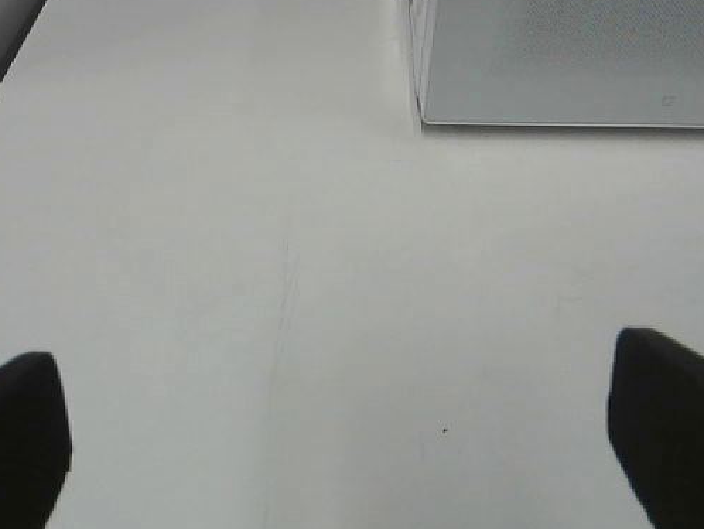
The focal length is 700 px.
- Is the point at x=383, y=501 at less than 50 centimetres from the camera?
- yes
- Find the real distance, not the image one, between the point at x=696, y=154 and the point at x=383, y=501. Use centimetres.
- roughly 34.1 centimetres
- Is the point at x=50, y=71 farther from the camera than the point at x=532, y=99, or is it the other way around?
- the point at x=50, y=71
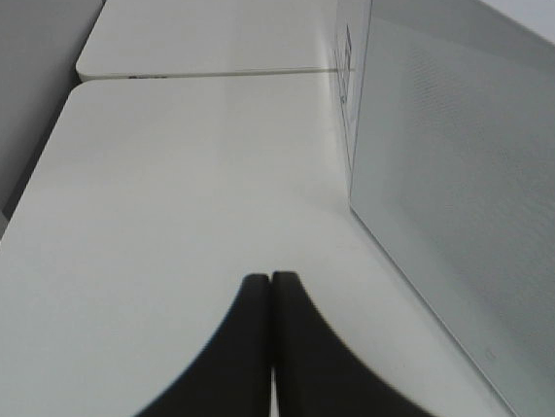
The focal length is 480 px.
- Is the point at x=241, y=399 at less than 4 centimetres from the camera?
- no
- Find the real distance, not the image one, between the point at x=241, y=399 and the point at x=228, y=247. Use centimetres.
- roughly 37.8 centimetres
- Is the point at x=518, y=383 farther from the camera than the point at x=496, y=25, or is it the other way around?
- the point at x=518, y=383
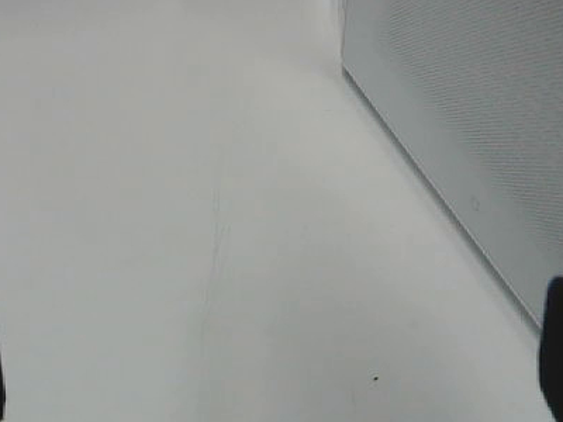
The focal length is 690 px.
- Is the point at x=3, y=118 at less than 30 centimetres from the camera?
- no
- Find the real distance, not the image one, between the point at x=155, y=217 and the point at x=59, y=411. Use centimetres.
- roughly 13.1 centimetres
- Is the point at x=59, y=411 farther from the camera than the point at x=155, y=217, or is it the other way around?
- the point at x=155, y=217
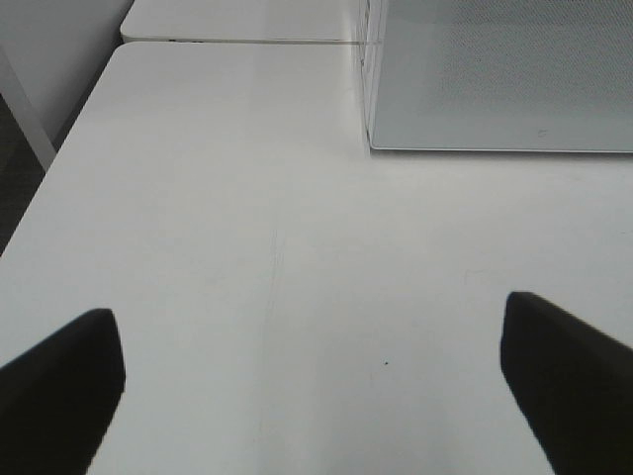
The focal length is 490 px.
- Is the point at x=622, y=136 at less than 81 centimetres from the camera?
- yes
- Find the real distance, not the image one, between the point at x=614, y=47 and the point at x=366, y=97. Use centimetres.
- roughly 22.7 centimetres
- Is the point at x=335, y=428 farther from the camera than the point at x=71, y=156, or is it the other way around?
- the point at x=71, y=156
